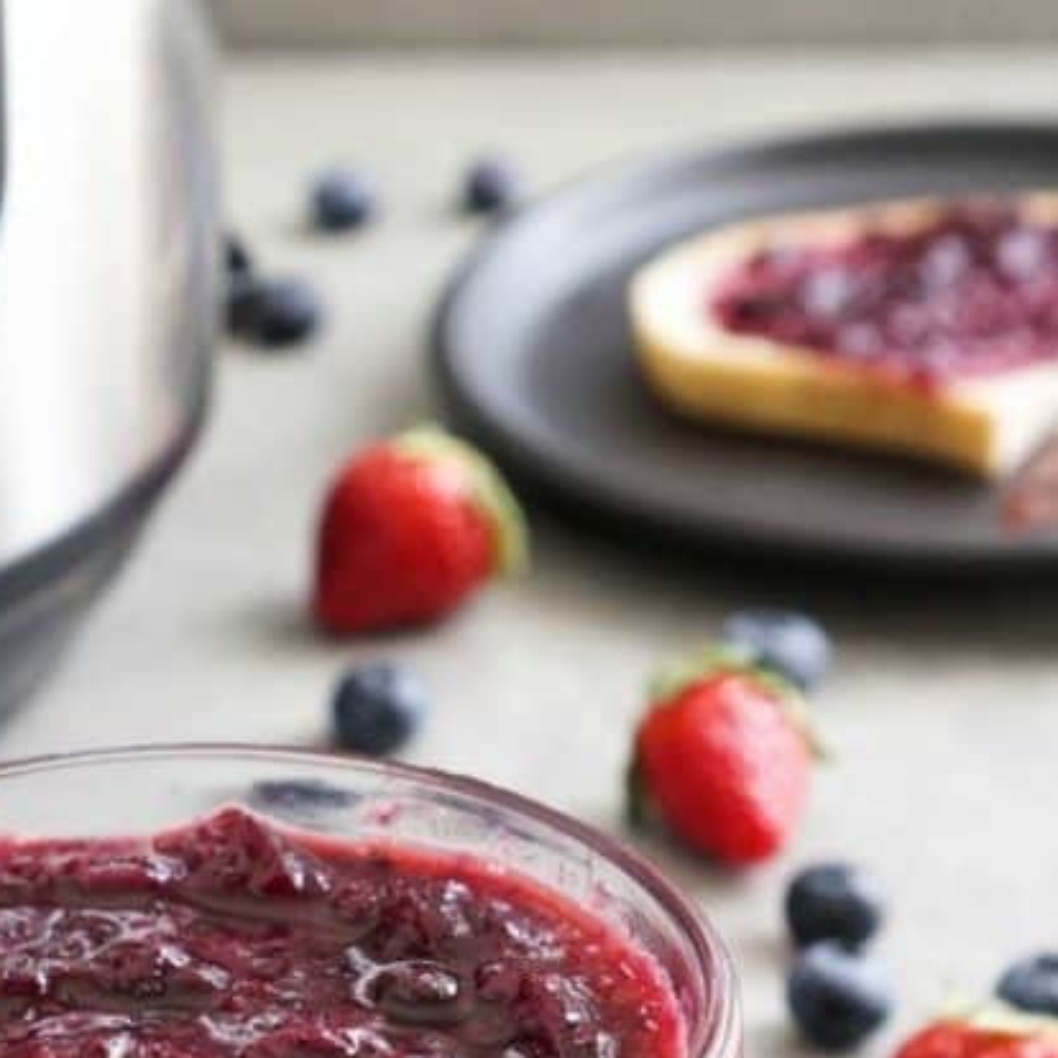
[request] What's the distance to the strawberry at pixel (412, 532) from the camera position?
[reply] about 77.8 centimeters
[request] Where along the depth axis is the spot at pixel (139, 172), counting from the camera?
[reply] about 67.1 centimeters
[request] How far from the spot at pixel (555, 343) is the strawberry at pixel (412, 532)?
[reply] about 12.8 centimeters
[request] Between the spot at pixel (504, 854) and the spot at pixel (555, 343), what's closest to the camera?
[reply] the spot at pixel (504, 854)
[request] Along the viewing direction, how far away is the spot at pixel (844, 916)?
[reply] about 66.9 centimeters
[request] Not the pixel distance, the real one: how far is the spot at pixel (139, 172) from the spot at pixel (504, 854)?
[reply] about 17.9 centimeters
